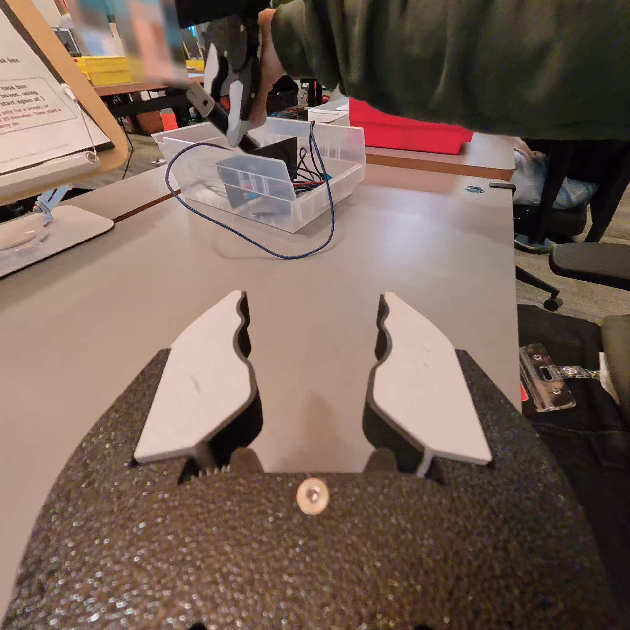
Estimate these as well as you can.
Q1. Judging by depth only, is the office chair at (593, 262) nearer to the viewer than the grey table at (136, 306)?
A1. no

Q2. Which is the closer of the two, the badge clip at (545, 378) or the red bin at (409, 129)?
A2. the badge clip

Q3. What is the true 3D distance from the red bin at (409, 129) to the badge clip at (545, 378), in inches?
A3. 24.2 in

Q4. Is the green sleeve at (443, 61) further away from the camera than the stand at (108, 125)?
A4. no

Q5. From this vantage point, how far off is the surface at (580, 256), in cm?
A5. 36.7 cm

